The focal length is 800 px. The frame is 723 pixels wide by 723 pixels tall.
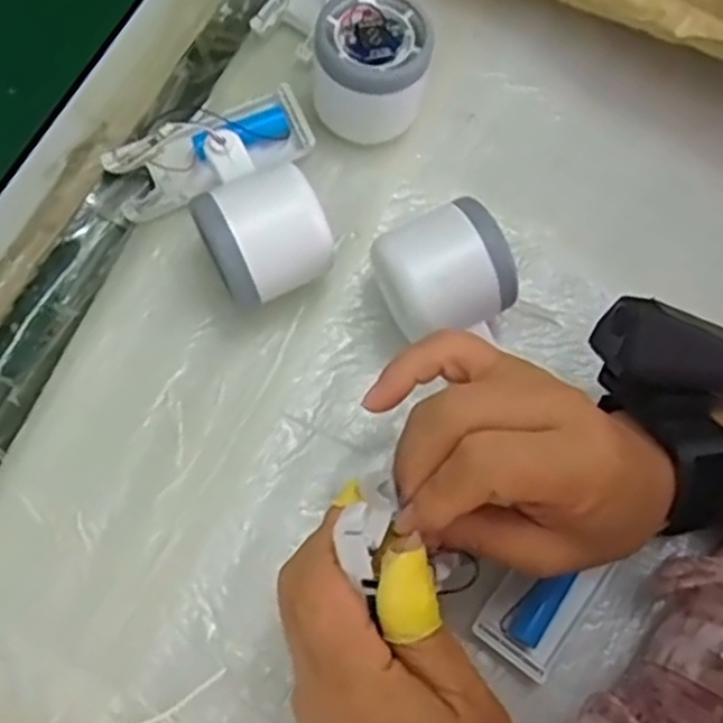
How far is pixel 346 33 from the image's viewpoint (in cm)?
39.8

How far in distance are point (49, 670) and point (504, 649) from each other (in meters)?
0.206

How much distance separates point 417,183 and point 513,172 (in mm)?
56

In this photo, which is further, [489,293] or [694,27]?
[694,27]

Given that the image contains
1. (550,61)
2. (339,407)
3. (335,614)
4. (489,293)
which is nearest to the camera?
(335,614)

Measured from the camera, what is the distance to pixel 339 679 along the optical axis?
0.816 feet

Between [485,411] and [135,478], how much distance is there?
19.2 centimetres

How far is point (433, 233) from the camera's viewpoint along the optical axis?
0.373m

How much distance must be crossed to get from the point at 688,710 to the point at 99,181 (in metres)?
0.368

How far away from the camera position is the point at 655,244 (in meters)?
0.454

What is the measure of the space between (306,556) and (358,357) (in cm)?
15.2

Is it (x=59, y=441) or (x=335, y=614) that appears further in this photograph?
(x=59, y=441)

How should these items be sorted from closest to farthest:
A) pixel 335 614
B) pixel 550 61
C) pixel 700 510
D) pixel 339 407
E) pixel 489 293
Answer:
pixel 335 614 → pixel 700 510 → pixel 489 293 → pixel 339 407 → pixel 550 61

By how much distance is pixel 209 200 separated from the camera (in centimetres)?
36.8

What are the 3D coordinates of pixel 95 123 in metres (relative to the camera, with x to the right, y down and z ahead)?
(-0.147, -0.130, 0.440)

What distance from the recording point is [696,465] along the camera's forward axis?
31.7 centimetres

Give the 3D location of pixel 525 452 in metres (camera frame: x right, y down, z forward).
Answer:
(0.052, 0.030, 0.261)

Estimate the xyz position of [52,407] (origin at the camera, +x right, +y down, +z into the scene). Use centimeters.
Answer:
(-15.3, 2.3, 38.7)

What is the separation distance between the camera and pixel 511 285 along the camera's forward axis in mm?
372

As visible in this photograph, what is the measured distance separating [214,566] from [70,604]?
68mm

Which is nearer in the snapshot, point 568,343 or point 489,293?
point 489,293

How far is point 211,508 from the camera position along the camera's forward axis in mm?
384

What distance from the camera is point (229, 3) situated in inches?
18.09
